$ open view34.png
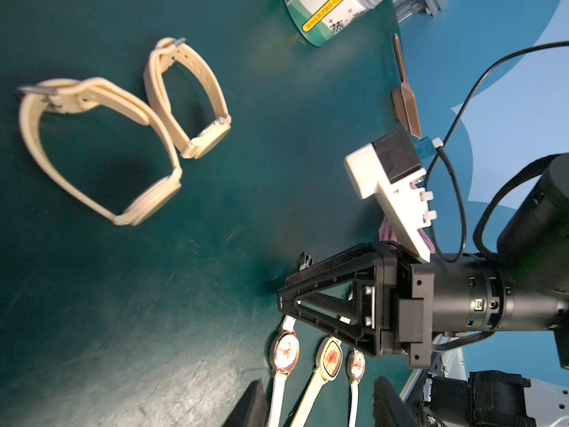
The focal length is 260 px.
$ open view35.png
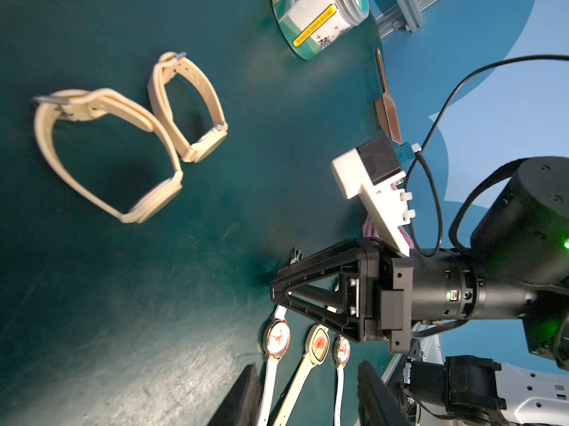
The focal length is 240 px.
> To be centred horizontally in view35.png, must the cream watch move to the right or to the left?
right
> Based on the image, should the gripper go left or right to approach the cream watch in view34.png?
left
